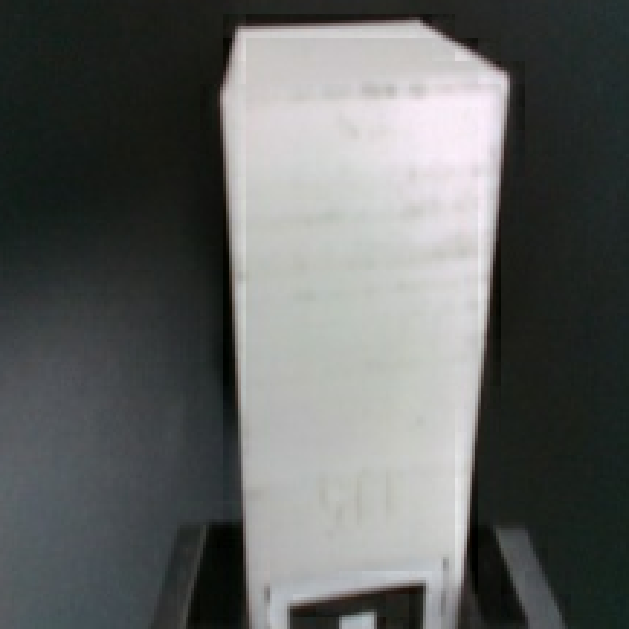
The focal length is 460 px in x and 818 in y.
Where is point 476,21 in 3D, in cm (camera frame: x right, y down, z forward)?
(2.9, -3.0, 8.3)

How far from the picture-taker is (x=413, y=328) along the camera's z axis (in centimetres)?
7.3

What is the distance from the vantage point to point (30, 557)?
0.324 feet

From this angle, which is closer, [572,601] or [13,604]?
[13,604]

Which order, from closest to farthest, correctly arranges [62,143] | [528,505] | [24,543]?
[62,143], [24,543], [528,505]

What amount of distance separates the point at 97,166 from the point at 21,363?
27 mm

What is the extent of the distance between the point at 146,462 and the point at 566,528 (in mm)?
108

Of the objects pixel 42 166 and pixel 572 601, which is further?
pixel 572 601

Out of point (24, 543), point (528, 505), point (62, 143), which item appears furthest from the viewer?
point (528, 505)

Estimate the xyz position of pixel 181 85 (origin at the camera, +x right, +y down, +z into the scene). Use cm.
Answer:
(-2.3, -2.2, 7.8)

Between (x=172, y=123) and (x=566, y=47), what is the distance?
72mm

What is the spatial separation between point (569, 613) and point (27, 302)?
146mm

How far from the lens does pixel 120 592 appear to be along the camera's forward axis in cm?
10.4

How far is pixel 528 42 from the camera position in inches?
3.30

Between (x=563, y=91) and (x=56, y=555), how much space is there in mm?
117

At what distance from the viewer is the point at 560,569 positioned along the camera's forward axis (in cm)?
12.8

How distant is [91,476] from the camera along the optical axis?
9.5 centimetres

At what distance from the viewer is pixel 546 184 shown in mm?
93

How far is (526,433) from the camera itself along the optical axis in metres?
0.112

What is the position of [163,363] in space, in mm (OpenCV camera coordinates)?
(-29, 5, 90)

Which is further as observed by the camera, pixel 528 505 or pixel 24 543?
pixel 528 505

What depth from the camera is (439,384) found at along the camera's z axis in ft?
0.251

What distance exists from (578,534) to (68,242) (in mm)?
131
